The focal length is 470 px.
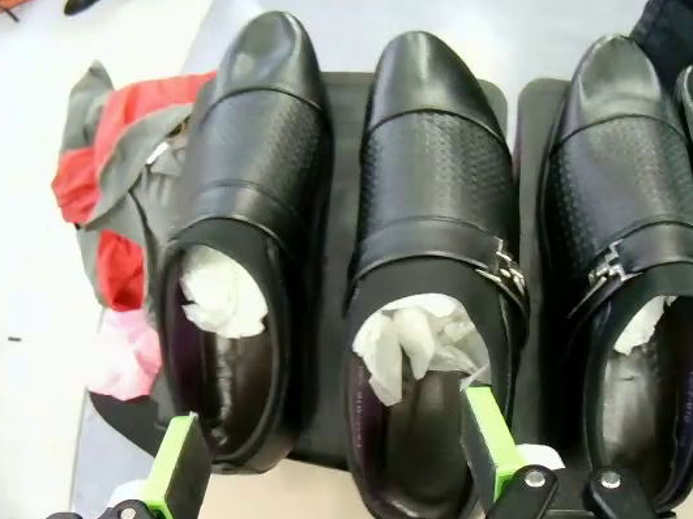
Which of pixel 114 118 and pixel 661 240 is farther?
pixel 114 118

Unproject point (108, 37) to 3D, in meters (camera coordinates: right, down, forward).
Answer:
(-1.165, -1.124, 1.971)

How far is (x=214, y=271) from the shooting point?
0.767ft

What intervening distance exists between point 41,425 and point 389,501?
164.6cm

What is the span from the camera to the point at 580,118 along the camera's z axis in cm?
23.6

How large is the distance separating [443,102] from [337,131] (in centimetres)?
8.5

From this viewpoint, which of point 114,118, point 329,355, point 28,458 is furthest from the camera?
point 28,458

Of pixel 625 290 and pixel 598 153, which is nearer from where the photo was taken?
pixel 625 290

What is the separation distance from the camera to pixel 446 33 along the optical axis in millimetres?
1581

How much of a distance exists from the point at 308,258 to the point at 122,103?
0.543 m

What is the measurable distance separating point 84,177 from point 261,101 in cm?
59.1

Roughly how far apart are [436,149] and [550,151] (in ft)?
0.285

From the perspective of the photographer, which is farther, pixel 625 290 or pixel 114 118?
pixel 114 118

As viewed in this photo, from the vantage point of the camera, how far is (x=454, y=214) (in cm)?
20.1

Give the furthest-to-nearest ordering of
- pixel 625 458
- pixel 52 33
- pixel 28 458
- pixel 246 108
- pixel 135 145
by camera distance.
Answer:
pixel 52 33, pixel 28 458, pixel 135 145, pixel 246 108, pixel 625 458

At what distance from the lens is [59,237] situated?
159.1 centimetres

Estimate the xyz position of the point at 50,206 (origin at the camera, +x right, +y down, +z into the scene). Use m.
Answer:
(-1.202, -0.227, 1.660)

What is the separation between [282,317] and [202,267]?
0.180 ft

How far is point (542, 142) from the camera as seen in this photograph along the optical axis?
0.859ft

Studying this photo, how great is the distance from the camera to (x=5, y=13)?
7.980 ft

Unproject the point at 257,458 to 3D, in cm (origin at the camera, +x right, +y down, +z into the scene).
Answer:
(-4.0, 9.1, 20.1)

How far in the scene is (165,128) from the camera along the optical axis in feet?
1.818

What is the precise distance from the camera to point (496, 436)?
109 millimetres
